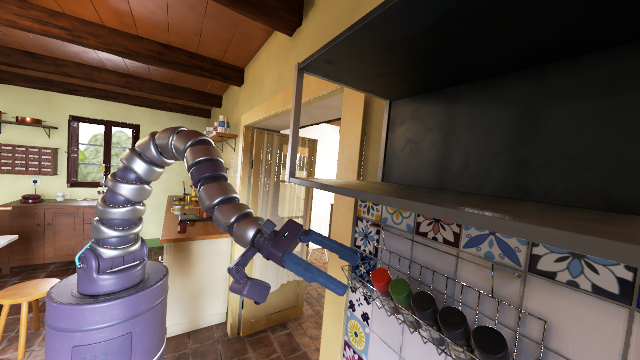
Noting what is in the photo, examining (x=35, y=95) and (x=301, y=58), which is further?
(x=35, y=95)

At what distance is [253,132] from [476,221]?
203.5cm

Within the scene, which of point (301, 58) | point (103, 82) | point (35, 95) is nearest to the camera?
point (301, 58)

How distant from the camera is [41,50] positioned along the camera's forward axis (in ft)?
6.83

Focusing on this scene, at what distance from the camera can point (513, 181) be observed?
1.275 ft

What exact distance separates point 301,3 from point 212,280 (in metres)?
2.30

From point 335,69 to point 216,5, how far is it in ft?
4.14

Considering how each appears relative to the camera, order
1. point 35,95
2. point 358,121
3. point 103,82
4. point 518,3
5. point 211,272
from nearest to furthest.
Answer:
point 518,3 < point 358,121 < point 211,272 < point 103,82 < point 35,95

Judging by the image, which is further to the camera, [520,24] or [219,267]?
[219,267]

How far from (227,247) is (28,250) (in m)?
2.78

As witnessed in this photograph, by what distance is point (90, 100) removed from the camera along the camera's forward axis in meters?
3.32

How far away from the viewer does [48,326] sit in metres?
0.61

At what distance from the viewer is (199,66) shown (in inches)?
74.21

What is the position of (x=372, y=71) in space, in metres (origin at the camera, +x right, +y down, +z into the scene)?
(0.103, -0.213, 0.444)

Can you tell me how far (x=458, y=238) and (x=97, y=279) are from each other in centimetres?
93.8

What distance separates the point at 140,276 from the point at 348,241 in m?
0.67

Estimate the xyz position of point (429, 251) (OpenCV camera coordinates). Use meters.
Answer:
(0.249, 0.162, 0.513)

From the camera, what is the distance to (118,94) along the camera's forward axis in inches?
131.33

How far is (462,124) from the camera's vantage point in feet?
1.52

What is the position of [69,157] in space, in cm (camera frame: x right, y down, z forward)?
(-345.5, -31.0, 311.8)

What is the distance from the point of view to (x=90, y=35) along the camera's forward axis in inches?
60.00

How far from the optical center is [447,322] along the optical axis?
36.1 centimetres

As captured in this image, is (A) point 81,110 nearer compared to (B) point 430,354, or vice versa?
(B) point 430,354
